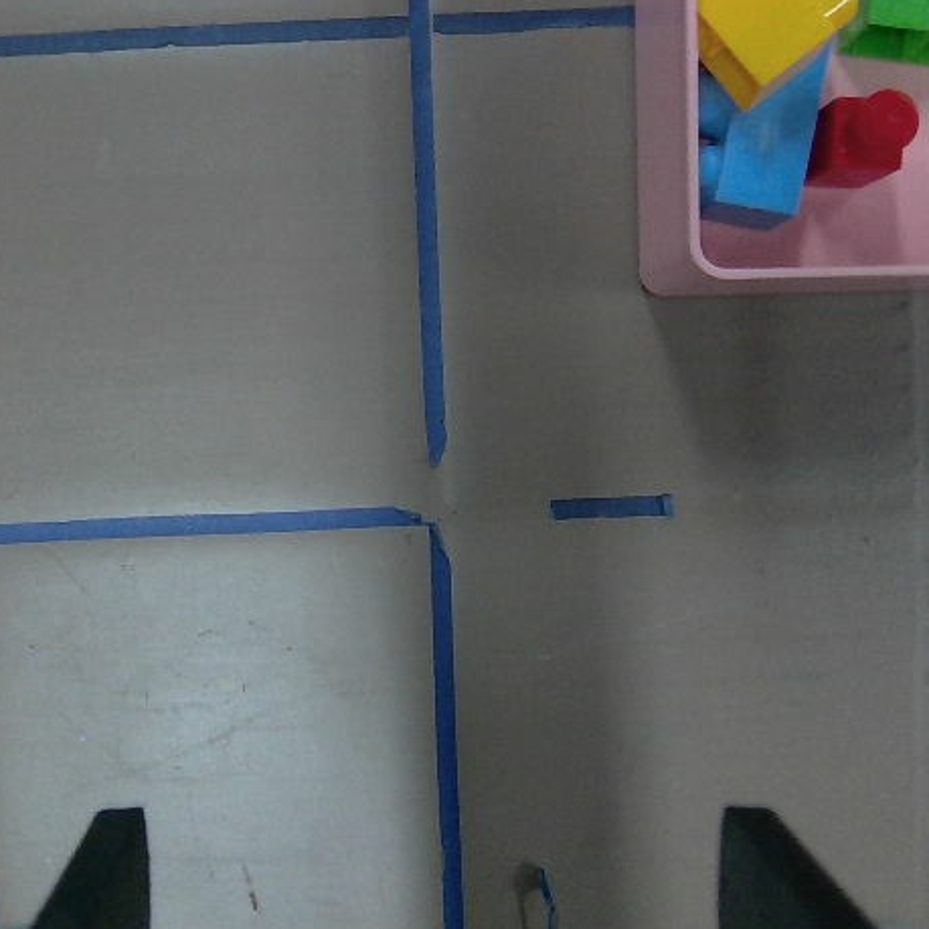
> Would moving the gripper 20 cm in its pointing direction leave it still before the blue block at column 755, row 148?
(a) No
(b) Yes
(b) Yes
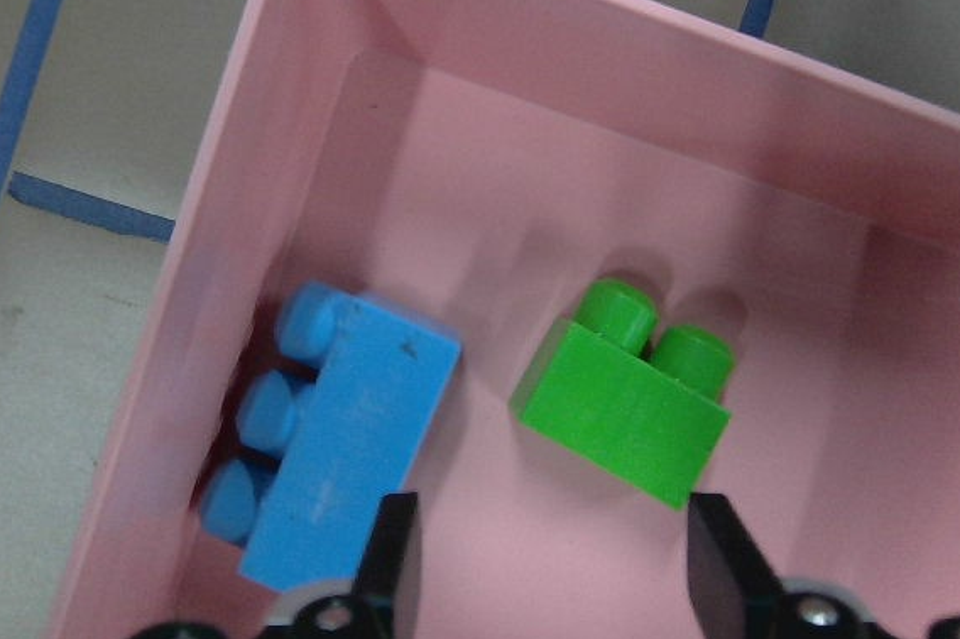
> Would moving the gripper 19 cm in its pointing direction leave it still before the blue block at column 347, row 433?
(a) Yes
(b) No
(b) No
